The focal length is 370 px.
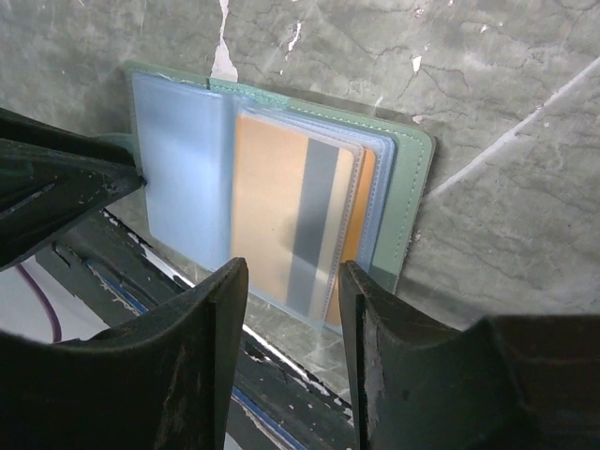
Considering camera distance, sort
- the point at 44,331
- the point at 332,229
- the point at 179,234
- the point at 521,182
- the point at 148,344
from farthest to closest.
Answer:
1. the point at 44,331
2. the point at 179,234
3. the point at 332,229
4. the point at 521,182
5. the point at 148,344

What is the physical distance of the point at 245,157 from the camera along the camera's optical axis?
162mm

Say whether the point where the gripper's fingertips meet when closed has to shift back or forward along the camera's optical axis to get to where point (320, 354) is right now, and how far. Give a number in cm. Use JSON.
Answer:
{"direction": "forward", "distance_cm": 4.5}

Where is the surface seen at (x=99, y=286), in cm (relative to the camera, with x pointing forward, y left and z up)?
(29.9, 17.0, -5.2)

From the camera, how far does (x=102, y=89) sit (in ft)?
0.703

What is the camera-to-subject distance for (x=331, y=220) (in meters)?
0.150

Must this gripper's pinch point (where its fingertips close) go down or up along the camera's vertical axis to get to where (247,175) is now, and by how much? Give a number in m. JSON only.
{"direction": "up", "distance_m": 0.038}

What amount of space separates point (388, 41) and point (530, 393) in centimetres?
11.8

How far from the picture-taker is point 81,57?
0.215m

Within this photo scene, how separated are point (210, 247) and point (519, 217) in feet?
0.473

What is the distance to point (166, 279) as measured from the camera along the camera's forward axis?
0.819 feet

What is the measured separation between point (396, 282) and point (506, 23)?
9.6cm

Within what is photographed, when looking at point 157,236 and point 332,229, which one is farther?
point 157,236

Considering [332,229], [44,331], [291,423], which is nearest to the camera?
[332,229]

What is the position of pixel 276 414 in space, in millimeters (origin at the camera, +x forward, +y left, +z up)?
(235, 20, -123)

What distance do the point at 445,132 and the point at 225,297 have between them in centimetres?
9.0

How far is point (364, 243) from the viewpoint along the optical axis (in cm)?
14.7

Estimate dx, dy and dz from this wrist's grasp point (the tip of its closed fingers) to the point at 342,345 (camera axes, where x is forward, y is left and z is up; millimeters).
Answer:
(34, -21, -44)

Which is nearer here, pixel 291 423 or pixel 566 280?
pixel 566 280

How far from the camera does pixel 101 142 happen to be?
8.05 inches

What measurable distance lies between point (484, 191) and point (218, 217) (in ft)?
0.395

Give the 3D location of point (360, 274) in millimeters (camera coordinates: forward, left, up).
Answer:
(125, -18, -17)

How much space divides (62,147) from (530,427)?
0.226 m

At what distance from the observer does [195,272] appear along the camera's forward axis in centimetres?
22.9

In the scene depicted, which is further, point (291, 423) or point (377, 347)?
point (291, 423)

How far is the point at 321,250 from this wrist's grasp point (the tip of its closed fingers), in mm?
13

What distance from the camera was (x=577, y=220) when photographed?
0.111 m
